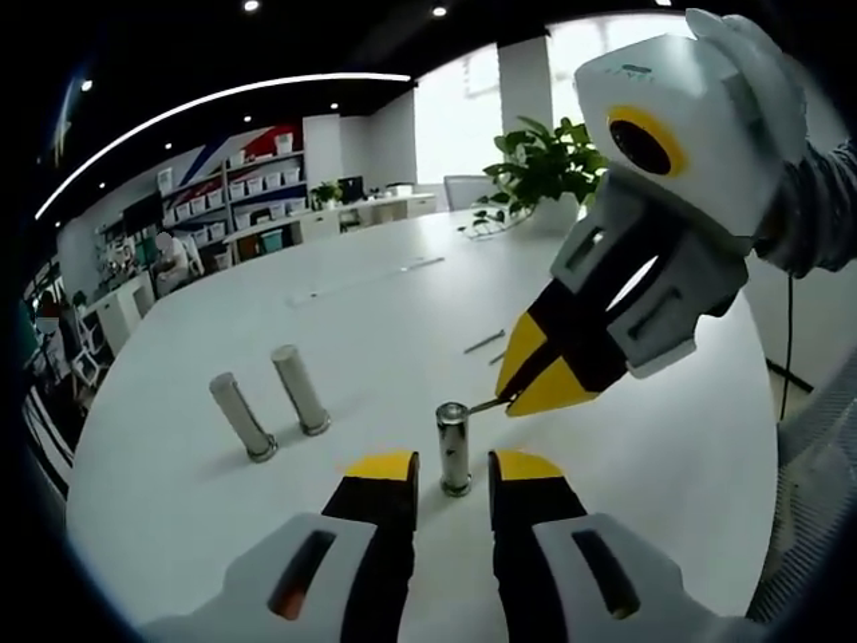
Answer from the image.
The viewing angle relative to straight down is 62 deg.
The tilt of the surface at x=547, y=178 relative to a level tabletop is 73 deg.
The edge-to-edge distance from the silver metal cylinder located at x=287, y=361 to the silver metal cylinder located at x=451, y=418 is 9.3 cm.
